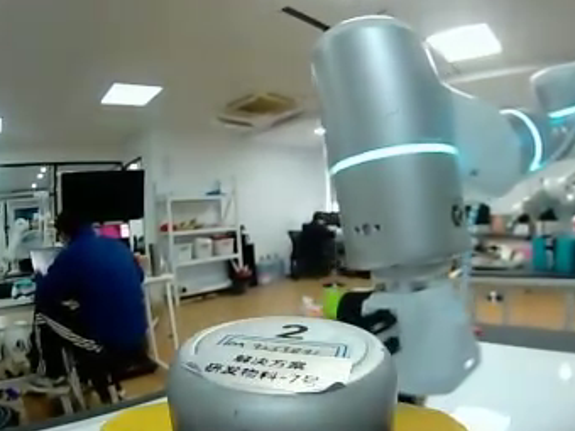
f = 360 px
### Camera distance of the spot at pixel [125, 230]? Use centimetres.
244.2

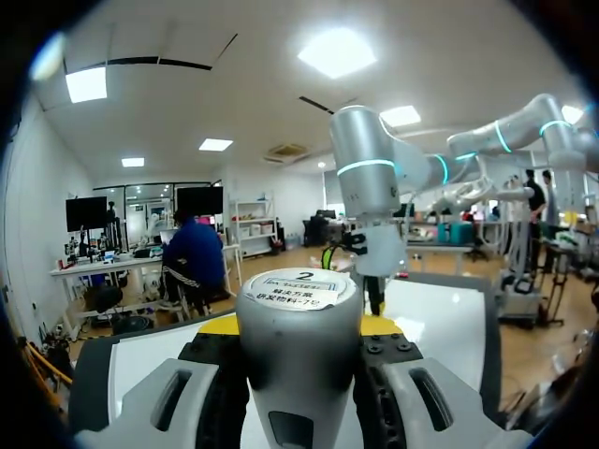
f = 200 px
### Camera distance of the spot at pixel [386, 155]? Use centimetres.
27.1

